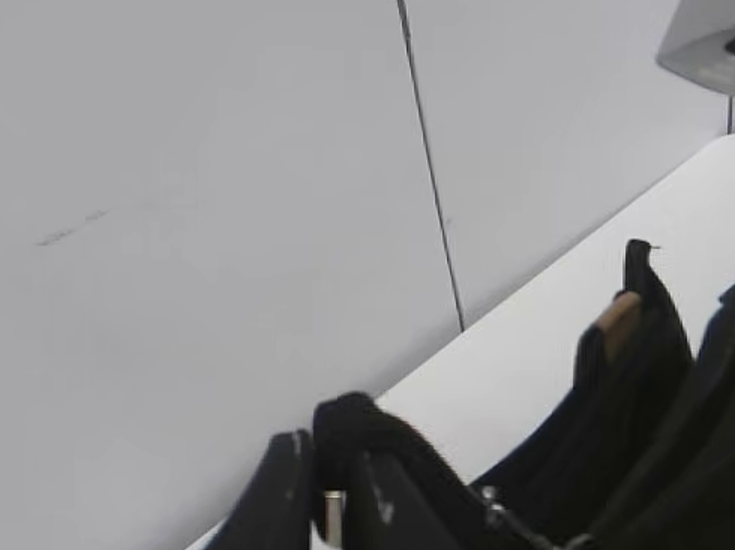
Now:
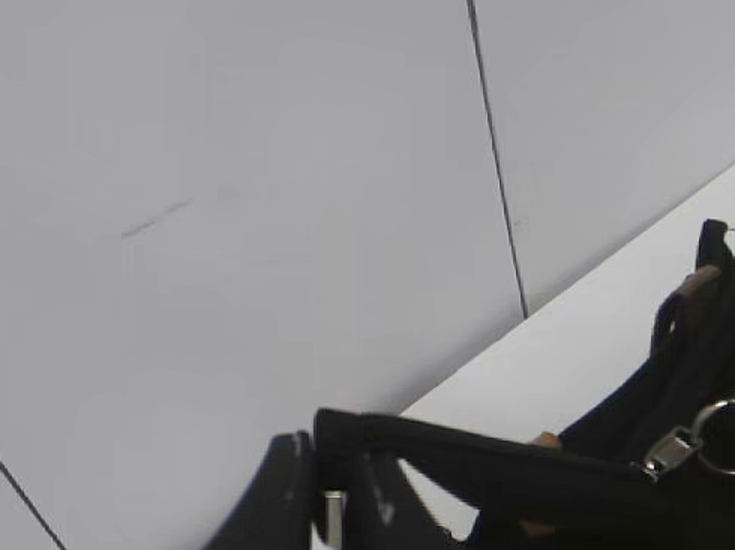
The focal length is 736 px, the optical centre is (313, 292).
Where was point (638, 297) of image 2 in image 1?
[572, 308]
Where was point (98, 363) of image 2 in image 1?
[11, 382]
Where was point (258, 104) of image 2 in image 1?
[185, 108]
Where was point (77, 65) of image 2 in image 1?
out of view
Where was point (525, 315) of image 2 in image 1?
[462, 327]
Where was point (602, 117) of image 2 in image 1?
[535, 129]
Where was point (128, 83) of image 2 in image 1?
[42, 83]
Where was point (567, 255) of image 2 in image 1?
[503, 266]
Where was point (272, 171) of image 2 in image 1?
[200, 179]
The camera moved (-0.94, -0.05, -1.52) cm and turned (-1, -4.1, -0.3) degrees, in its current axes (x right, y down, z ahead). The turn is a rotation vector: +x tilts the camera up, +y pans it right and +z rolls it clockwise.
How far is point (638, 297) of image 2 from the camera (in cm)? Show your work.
In image 1: (572, 308)
Lens distortion: small
Without the rotation = (572, 308) rotated by (1, 4.1, 0.3) degrees = (633, 297)
Disparity in x = 633 - 638 = -5 px, too small to triangulate
Depth by eye: about 60.1 cm
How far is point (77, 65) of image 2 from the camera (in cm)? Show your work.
In image 1: out of view, so can't triangulate
Depth by eye: about 37.7 cm
